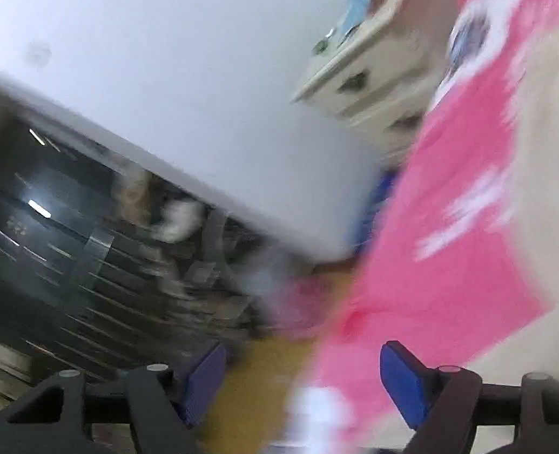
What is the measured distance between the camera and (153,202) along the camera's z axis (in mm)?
1793

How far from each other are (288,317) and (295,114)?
0.823 meters

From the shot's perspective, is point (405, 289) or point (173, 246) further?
point (173, 246)

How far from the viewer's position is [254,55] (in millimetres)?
1378

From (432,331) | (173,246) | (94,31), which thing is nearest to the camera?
(432,331)

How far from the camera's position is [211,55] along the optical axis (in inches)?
53.68

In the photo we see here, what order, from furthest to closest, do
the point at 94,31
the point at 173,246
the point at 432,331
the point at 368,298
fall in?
the point at 173,246
the point at 94,31
the point at 368,298
the point at 432,331

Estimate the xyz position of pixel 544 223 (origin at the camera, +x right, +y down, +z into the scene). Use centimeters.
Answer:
(19.0, -0.7, 24.8)

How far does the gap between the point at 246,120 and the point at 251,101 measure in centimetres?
7.0

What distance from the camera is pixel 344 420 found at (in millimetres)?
372

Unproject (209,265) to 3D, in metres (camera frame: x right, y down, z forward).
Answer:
(-0.320, 0.175, 1.833)

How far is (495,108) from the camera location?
0.408 meters

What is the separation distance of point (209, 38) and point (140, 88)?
0.305m

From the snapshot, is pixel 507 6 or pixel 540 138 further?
pixel 507 6

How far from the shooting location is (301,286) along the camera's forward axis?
1684 millimetres

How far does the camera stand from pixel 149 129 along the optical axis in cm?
137.3

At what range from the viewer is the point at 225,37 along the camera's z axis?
4.440ft

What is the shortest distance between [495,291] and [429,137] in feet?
0.943

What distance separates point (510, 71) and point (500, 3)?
19.7cm

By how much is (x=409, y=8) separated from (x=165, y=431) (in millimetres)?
959

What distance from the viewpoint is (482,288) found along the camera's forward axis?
306 mm

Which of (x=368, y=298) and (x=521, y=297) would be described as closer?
(x=521, y=297)

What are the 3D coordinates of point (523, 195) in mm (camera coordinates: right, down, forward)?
(197, -30, 287)
